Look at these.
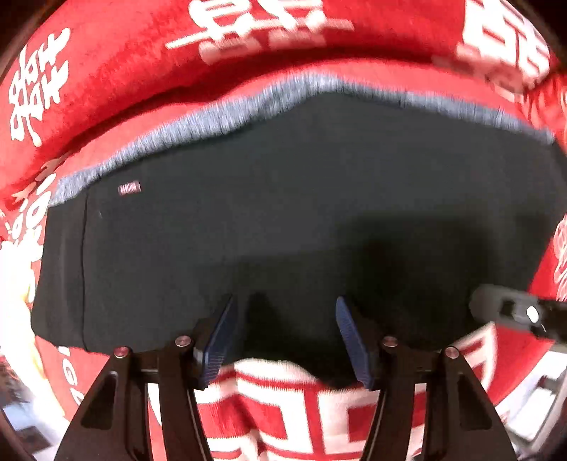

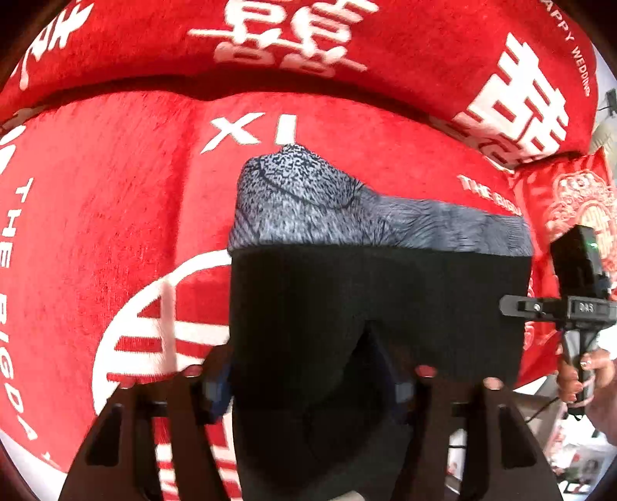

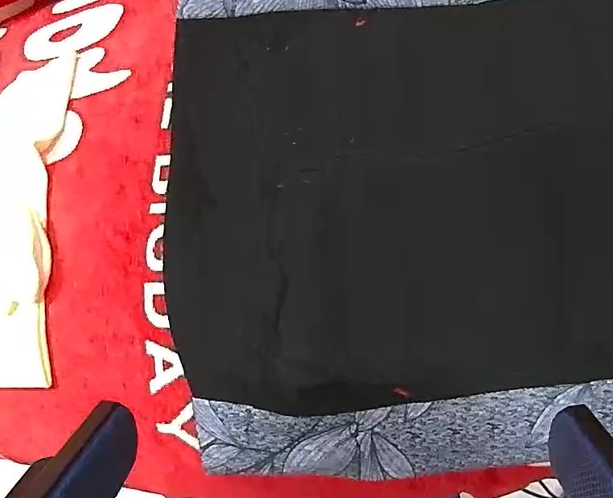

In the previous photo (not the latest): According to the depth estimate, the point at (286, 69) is 20.2 centimetres from the camera.
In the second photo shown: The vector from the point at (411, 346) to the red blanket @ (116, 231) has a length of 22.9 centimetres.
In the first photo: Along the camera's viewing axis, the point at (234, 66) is 19.3 centimetres out.
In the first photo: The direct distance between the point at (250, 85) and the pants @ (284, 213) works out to 18.7 centimetres.
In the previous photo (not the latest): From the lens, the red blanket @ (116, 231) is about 14.8 centimetres away.
